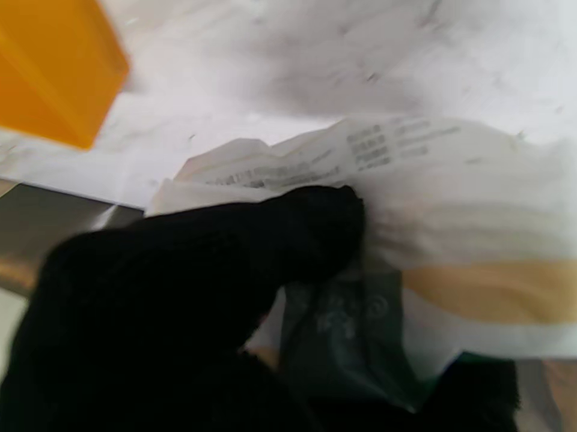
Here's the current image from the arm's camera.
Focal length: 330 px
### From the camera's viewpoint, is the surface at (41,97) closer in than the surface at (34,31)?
no

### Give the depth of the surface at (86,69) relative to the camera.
approximately 17.0 cm

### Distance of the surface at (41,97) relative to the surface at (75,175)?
approximately 28.4 cm

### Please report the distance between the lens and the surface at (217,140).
approximately 26.2 cm

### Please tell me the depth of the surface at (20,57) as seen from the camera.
approximately 13.0 cm

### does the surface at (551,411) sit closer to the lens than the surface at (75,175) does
yes

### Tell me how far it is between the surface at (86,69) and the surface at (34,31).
approximately 3.6 cm

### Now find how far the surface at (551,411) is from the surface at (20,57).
approximately 56.0 cm

